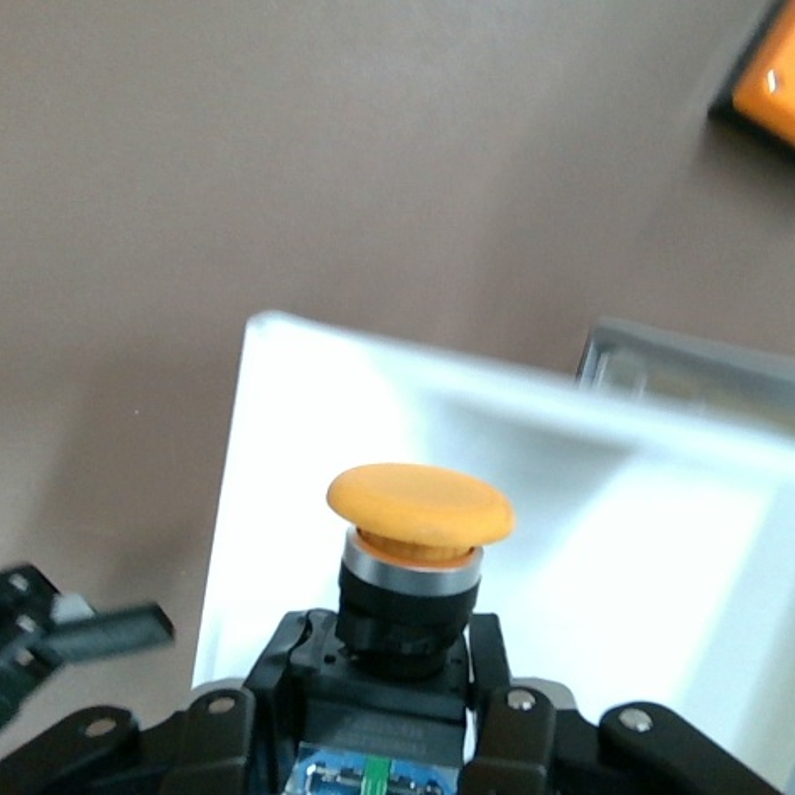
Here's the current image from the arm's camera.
Operator: Quick question, how long is the yellow button seen at (416,510) in cm?
Robot: roughly 3.6 cm
